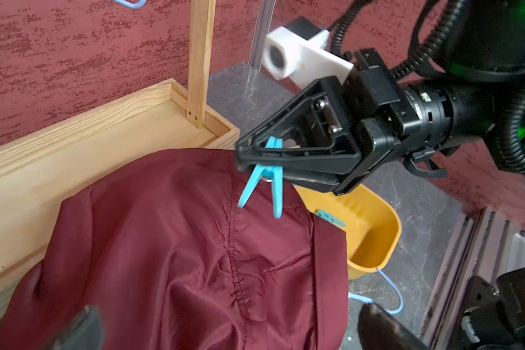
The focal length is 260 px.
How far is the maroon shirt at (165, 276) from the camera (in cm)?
28.2
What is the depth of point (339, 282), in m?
0.303
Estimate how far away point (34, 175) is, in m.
0.483
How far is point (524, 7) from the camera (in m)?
0.144
